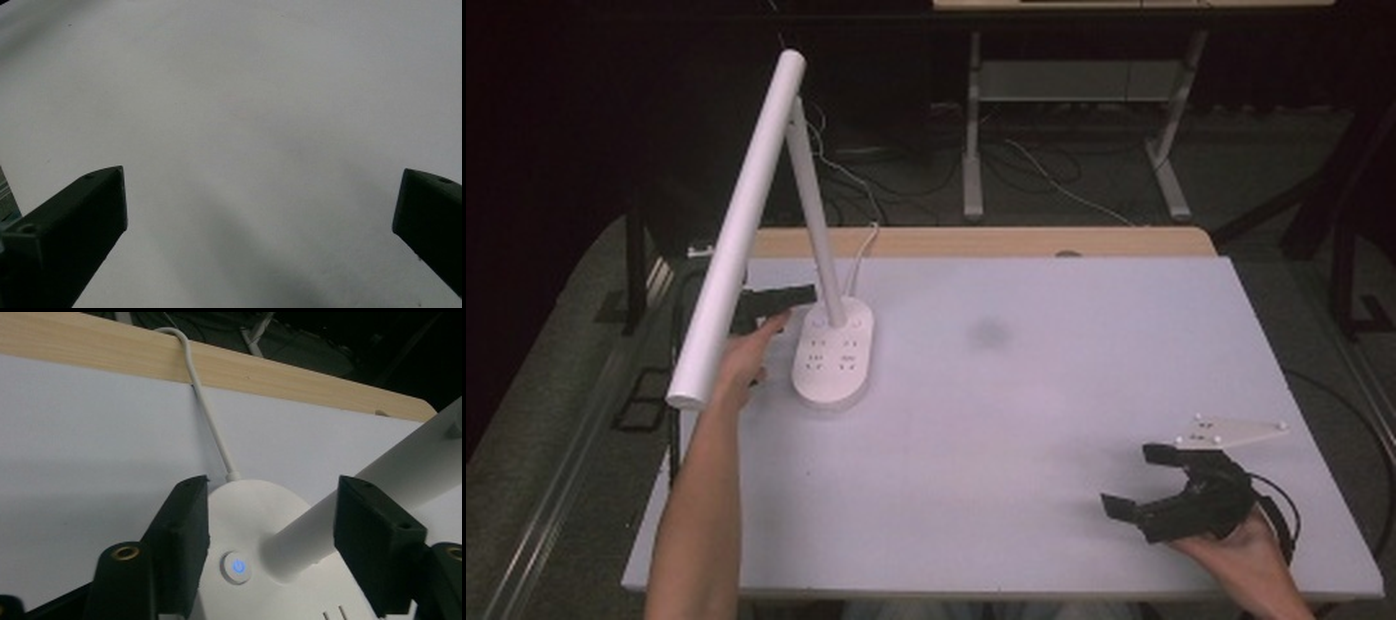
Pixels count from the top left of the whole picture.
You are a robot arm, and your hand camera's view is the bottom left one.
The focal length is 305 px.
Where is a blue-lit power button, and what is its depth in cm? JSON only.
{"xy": [234, 567], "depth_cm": 14.3}
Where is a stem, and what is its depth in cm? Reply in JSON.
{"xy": [305, 539], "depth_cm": 13.3}
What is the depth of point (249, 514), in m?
0.168
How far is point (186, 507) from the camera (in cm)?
8.2
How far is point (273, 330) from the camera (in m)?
1.840
